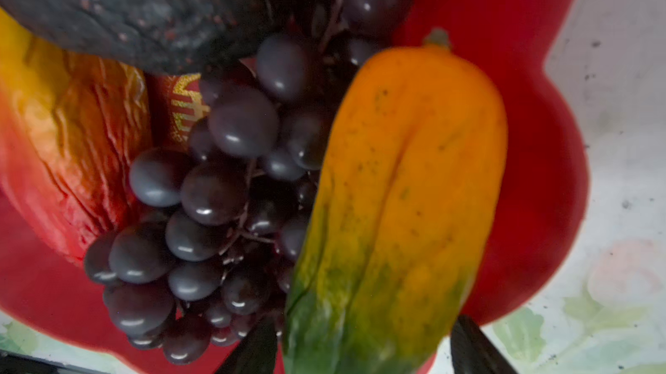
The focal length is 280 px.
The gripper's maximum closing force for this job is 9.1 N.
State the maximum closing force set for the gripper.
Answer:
9.1 N
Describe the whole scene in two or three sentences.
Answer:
A red dish with a curvy edge holds a bunch of dark grapes, a long orange and green fruit, a wrinkled red and yellow fruit and a dark, rough-skinned object. The dish rests on a pale surface with a faded floral pattern. Two dark gripper tips are visible at the bottom edge, on either side of the long fruit.
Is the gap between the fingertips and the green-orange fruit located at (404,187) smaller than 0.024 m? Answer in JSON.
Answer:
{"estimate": false}
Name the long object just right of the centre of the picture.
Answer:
An orange and green papaya-like fruit
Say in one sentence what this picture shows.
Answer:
The picture shows a close view from above of assorted fruit in a red dish, with dark gripper tips reaching in from the bottom.
